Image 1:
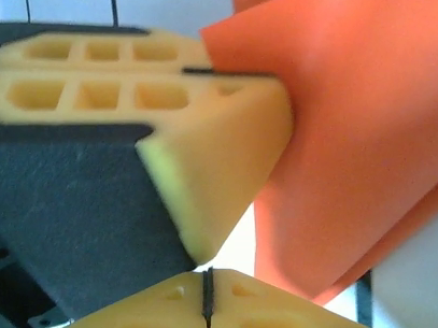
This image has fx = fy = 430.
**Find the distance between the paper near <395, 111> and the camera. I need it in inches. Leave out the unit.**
3.0

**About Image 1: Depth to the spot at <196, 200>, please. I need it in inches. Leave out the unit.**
3.1

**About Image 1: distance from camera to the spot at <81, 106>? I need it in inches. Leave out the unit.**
3.1

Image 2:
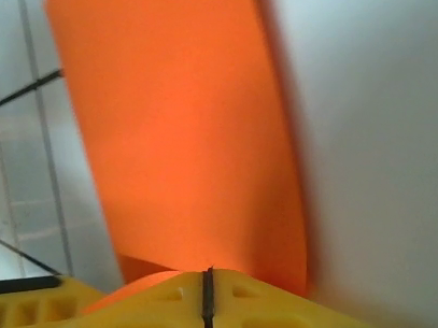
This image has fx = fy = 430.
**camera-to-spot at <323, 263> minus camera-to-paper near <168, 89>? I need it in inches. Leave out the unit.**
-1.0

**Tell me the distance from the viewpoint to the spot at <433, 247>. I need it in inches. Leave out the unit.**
2.9

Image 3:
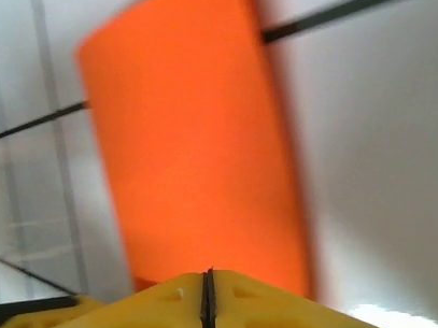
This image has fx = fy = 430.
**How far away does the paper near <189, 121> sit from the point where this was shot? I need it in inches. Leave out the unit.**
5.4

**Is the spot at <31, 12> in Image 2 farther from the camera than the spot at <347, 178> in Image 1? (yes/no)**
Yes

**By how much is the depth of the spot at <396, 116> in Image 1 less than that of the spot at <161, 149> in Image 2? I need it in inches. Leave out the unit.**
2.0

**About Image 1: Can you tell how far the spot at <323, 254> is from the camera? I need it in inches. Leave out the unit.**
4.0

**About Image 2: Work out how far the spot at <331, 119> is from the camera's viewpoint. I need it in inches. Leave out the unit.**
3.2

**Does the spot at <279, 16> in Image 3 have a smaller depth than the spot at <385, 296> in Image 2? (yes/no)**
No

